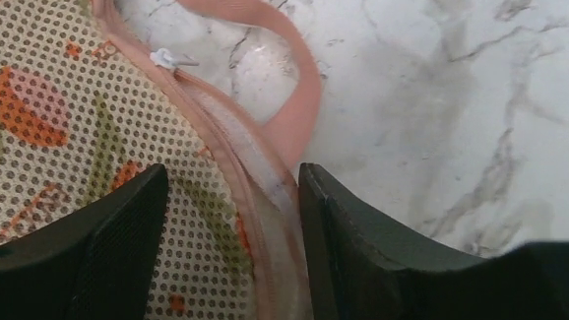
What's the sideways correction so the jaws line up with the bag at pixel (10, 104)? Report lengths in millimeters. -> 70 millimeters to the left
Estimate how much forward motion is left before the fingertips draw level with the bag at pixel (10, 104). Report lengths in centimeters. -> Roughly 0.9 centimeters
